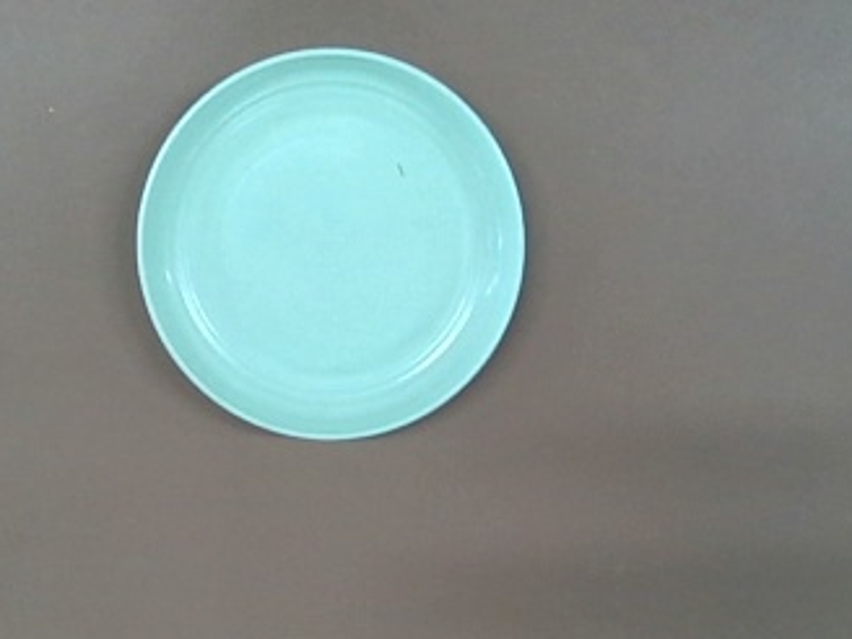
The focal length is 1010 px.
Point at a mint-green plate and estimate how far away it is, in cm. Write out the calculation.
Location: (331, 245)
Edges: (136, 245), (526, 245)
Apparent size = 526 - 136 = 390 px
Physical size ≈ 20.0 cm
Distance = focal length × physical size / apparent size = 1010 × 20.0 / 390 = 51.8 cm
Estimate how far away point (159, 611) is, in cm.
58.7
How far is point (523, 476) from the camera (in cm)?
56.8
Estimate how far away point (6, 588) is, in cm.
58.4
